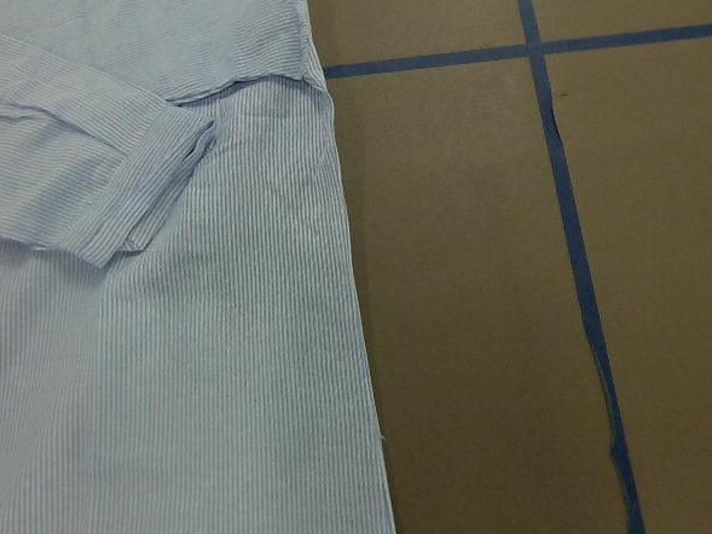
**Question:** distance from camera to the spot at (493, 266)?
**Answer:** Seen from the camera, the spot at (493, 266) lies at a depth of 32.5 cm.

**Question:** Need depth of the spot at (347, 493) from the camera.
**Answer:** Relative to the camera, the spot at (347, 493) sits at a depth of 29.2 cm.

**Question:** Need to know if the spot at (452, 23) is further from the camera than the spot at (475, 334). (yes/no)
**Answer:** Yes

